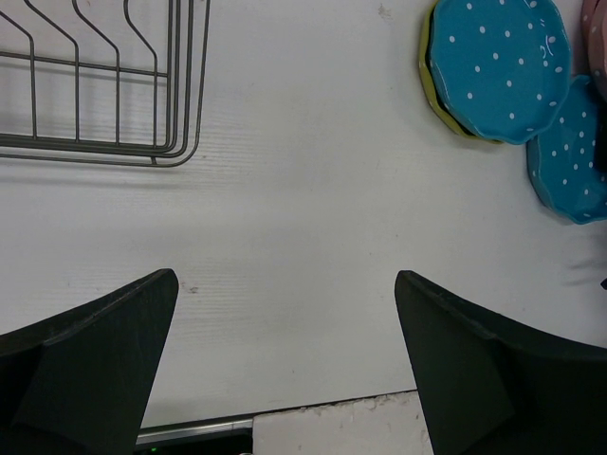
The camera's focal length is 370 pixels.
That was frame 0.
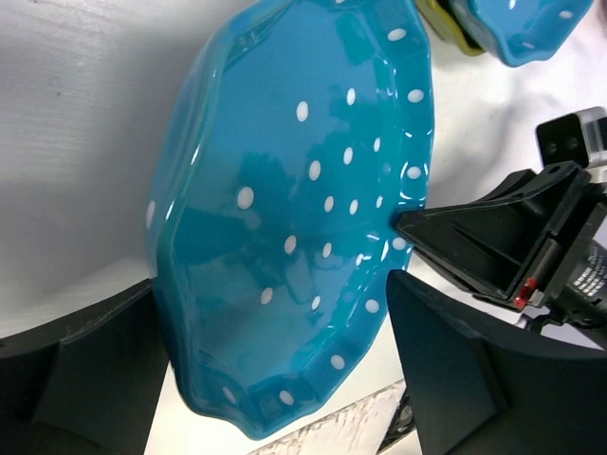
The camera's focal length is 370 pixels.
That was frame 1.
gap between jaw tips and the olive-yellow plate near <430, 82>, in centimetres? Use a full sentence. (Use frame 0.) The separation between the fingertips and the olive-yellow plate near <430, 82> measures 34.2 centimetres.
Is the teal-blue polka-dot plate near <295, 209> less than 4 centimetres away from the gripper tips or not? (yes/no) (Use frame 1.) no
